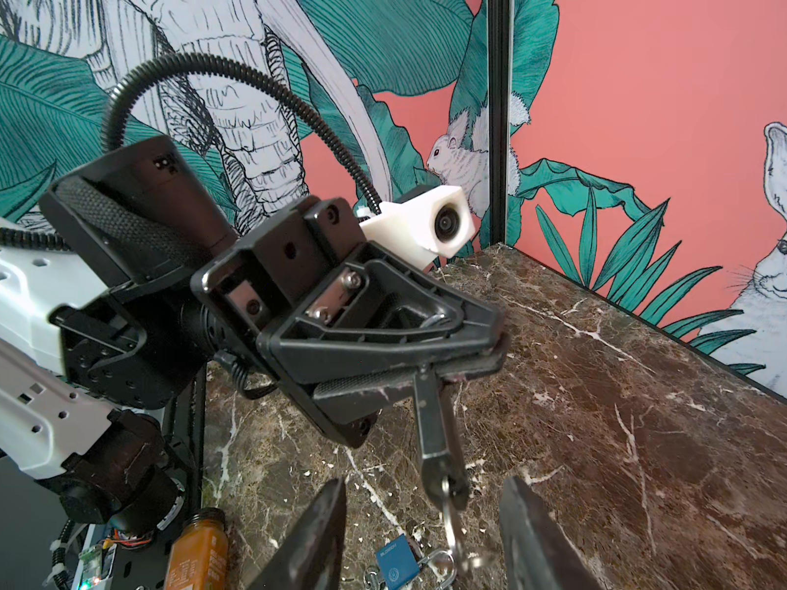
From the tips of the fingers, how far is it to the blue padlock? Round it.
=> 0.31 m
